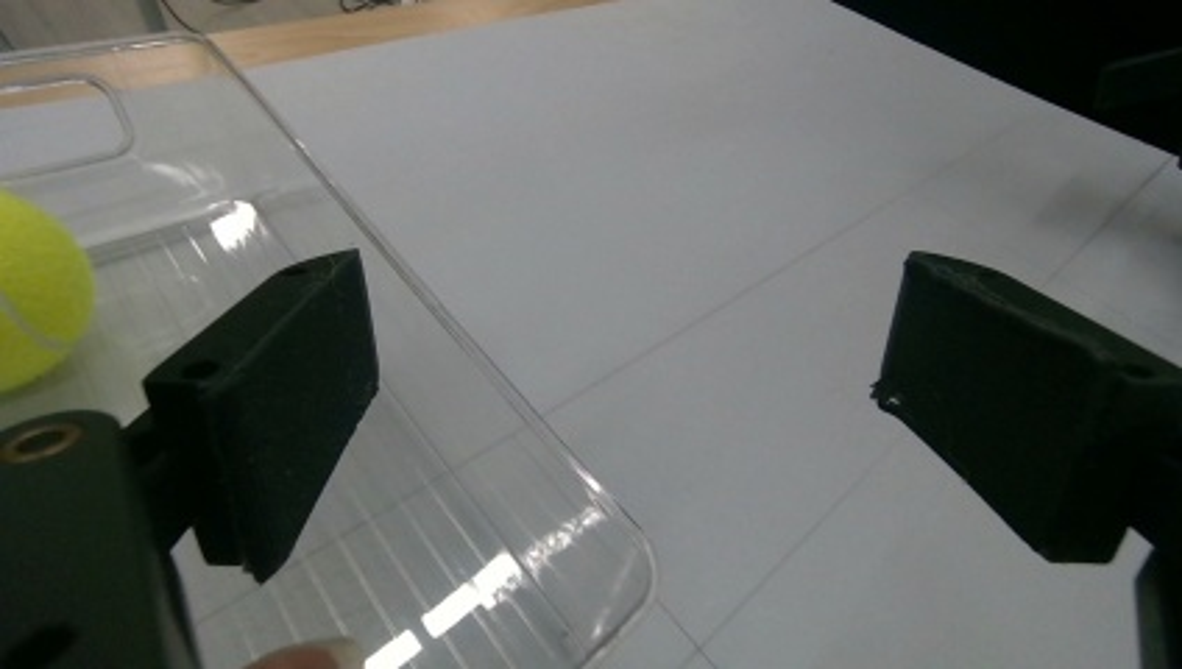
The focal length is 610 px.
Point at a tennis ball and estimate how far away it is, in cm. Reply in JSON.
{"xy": [45, 282], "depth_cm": 17.8}
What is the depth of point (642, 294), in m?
0.276
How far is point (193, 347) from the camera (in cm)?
6.9
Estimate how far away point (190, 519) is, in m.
0.067
